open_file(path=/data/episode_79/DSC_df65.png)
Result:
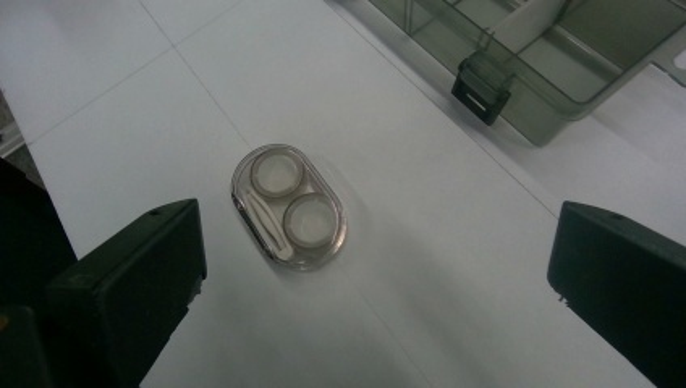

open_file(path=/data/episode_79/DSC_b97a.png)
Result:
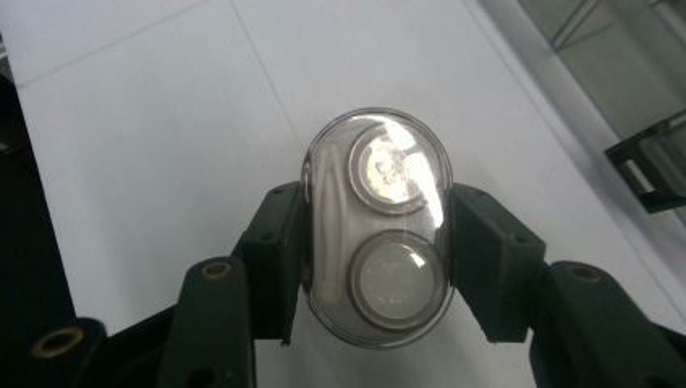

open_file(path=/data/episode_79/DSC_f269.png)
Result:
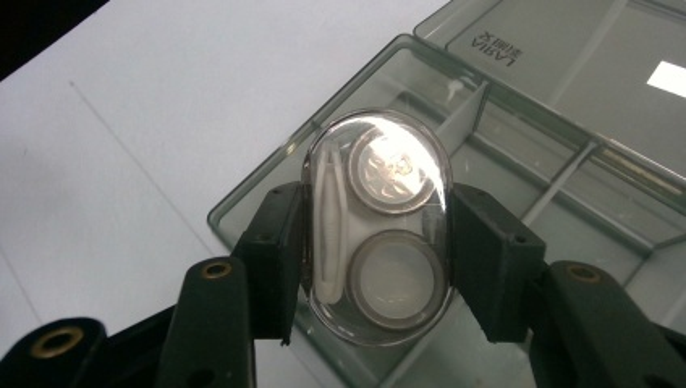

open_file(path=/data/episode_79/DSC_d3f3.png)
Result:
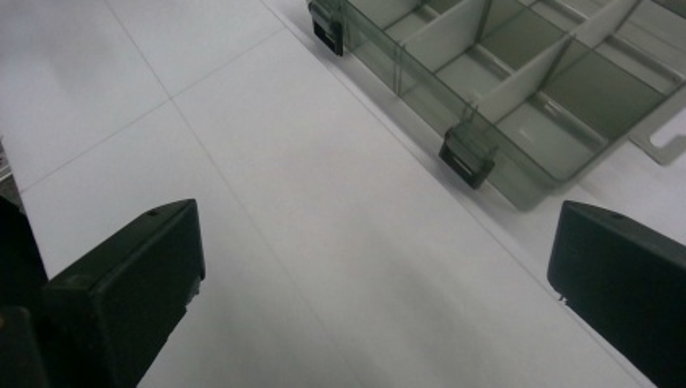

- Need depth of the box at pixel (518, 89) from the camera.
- ~6.9in
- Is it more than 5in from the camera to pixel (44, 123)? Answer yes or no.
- yes
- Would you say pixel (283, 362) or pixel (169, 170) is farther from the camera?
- pixel (169, 170)
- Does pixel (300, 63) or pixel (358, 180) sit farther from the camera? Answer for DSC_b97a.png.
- pixel (300, 63)
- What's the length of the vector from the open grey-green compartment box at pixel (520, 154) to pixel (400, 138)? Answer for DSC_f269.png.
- ~4.8in
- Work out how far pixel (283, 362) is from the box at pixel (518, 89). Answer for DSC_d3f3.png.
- ~6.9in
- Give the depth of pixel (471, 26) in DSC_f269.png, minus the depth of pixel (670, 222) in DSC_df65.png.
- 2.2in
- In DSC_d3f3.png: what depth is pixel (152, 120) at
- ~8.9in
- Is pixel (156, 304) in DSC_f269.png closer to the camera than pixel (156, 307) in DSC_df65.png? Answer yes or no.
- no
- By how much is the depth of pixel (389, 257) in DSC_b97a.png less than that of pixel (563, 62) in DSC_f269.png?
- 4.5in
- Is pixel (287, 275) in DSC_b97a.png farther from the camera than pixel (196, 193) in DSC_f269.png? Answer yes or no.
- no
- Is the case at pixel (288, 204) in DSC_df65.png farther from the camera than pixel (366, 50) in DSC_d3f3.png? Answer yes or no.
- no
